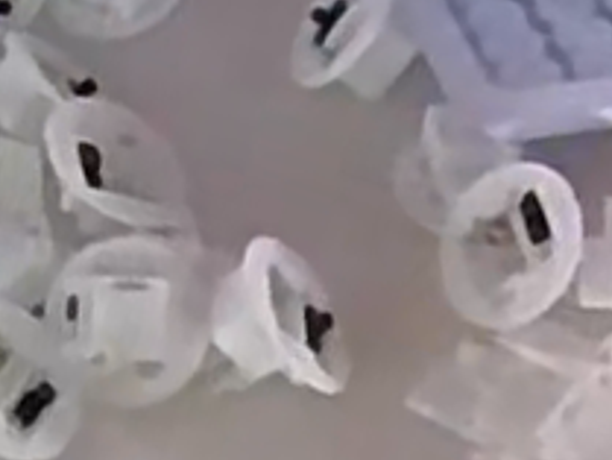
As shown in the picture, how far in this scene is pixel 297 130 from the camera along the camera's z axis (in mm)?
394

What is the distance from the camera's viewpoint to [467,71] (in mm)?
368

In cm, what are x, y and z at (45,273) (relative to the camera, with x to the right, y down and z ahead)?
(-5.2, 0.9, 35.9)

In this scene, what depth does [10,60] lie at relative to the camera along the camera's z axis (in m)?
0.385

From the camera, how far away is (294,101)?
1.313 feet

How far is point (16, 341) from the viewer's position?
0.353m

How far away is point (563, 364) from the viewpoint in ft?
1.143

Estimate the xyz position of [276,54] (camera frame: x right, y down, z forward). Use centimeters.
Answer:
(-0.7, -4.0, 41.1)

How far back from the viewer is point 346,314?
1.182 feet

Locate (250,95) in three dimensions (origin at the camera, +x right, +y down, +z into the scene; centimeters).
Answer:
(-1.2, -3.0, 40.2)

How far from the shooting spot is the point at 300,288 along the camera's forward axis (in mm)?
361

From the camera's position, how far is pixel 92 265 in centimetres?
35.7

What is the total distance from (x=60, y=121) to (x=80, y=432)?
0.067 m
